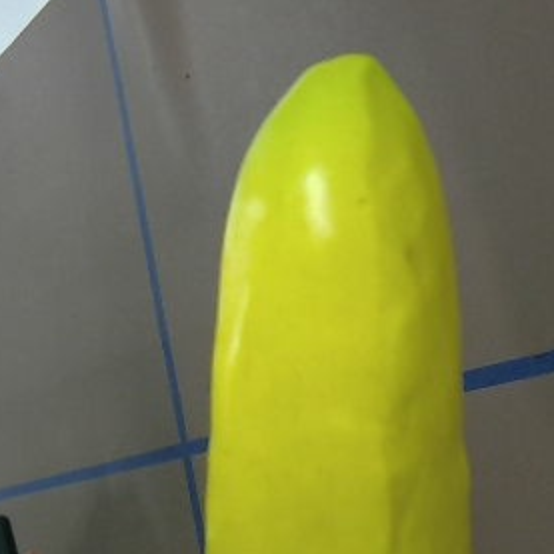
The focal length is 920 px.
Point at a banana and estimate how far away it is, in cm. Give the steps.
Location: (339, 469)
Endpoints: (212, 395), (460, 385)
Apparent size = √((460 − 212)² + (395 − 385)²) = 248 px
True size ≈ 3.7 cm
Distance from the camera = focal length × true size ÷ apparent size = 920 × 3.7 ÷ 248 = 13.7 cm
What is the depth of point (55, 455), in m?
0.81
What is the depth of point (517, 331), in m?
0.44
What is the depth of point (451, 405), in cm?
13.3
